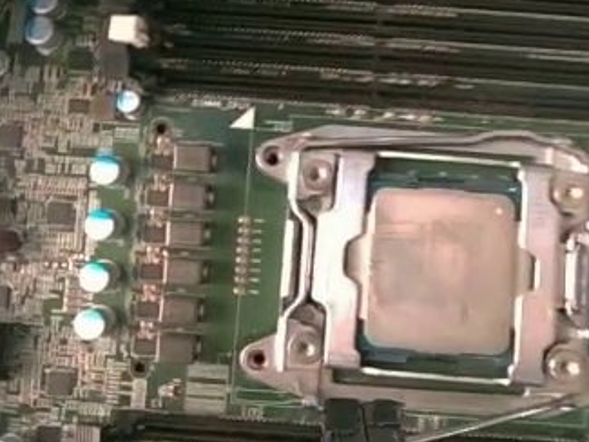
Prompt: Report the point-to-point distance between the spot at pixel 214,156 and the spot at pixel 473,8. In centimeters, please. Just the number.
Response: 8.5

Prompt: How far back from the lens is the spot at pixel 19,303, in centimeters? Just the number.
Response: 20.3

Prompt: The spot at pixel 116,33 — depth, in centimeters? Just the number.
Response: 18.5

Prompt: depth from camera for the spot at pixel 147,183
In centimeters, please. Just the number.
Response: 20.2

Prompt: how far away is the spot at pixel 414,120 from the camera in this shot
In centimeters, please. Just the number.
Response: 20.0

Prompt: From where this photo was taken, how far away is the spot at pixel 341,53, in centimeters? Just the number.
Response: 20.0

Prompt: What's the range from the camera to the spot at pixel 214,156, in centimeters? Just the number.
Response: 20.1

Prompt: What distance is the spot at pixel 473,8 from the camera at, in centimeters? Just the number.
Response: 20.0

